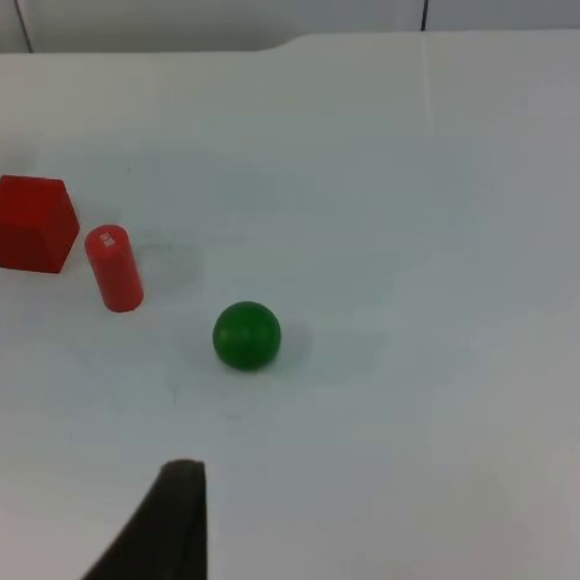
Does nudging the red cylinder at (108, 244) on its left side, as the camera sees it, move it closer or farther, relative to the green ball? closer
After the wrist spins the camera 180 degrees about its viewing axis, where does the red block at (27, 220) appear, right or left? right
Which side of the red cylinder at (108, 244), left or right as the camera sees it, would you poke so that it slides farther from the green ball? right
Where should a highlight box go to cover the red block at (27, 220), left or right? left
